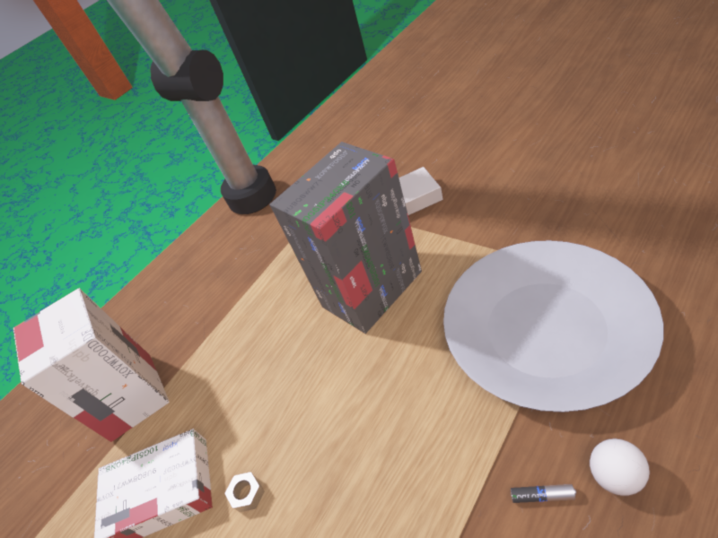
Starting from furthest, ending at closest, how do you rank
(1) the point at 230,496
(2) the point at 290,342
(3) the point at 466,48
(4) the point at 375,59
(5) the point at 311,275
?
(4) the point at 375,59 > (3) the point at 466,48 > (2) the point at 290,342 > (5) the point at 311,275 > (1) the point at 230,496

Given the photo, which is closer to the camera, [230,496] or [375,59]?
[230,496]

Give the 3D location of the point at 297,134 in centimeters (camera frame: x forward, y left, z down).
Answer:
(78.9, 9.6, -20.9)

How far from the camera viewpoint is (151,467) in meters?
0.441

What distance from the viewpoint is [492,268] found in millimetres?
500

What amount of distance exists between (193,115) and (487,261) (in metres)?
0.374

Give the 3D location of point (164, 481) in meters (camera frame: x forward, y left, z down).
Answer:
(0.429, 0.165, 0.180)

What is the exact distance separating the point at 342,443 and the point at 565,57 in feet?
2.089

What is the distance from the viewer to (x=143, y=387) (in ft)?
1.588

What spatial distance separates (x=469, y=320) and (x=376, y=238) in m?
0.118

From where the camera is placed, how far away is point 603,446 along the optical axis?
14.07 inches

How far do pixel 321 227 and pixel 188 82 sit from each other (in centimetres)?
27.0

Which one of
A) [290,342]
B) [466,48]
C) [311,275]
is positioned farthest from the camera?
[466,48]

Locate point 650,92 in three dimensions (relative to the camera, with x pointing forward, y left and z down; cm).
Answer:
(64.3, -37.0, -22.4)

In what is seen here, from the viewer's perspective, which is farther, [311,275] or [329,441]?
[311,275]

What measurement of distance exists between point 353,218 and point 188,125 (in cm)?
222.1

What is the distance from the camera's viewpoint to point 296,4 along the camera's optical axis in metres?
1.942

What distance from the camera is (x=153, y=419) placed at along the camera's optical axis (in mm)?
506

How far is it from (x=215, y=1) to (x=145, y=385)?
1.588 meters

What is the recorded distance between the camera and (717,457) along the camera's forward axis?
14.31 inches

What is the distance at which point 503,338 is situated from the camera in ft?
1.515

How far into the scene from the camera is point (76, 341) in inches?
16.83
